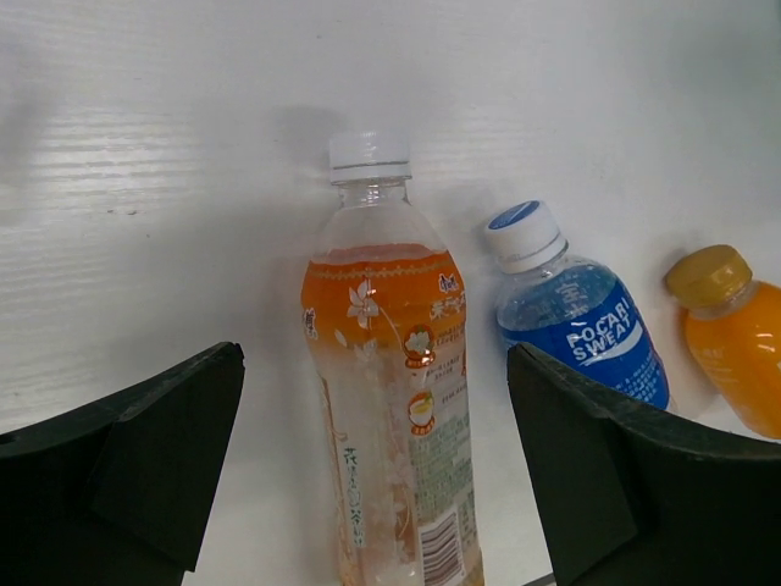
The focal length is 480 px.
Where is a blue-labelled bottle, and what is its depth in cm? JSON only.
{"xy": [571, 325], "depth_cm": 20.4}
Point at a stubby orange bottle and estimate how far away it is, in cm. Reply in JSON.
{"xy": [730, 337], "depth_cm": 27.1}
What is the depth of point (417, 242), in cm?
17.4
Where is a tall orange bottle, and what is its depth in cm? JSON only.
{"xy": [387, 391], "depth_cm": 16.7}
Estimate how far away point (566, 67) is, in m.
0.243
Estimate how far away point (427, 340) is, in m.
0.165
